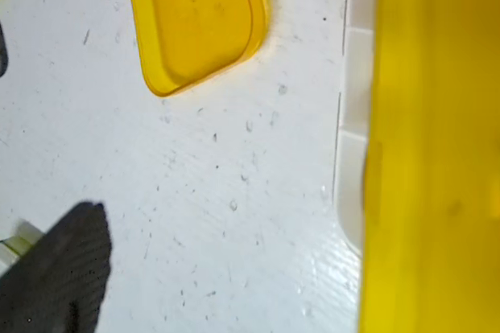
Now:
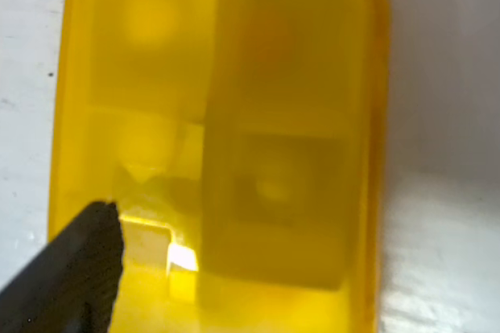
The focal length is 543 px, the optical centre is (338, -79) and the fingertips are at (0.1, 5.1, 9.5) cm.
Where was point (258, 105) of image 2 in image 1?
[464, 19]
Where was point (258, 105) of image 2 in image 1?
[464, 19]
